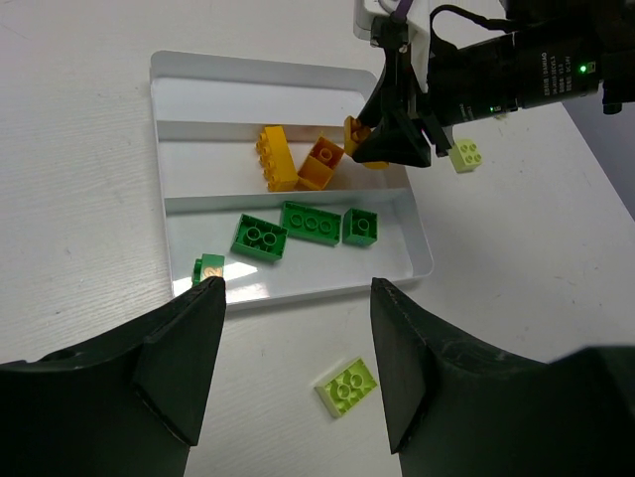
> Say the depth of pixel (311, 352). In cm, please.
37.2cm
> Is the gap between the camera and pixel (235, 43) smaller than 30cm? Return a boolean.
False
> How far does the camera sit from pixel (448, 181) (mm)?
512mm
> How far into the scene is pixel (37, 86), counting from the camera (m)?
0.366m
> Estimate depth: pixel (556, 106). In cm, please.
66.1cm
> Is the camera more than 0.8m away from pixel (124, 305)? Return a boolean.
False
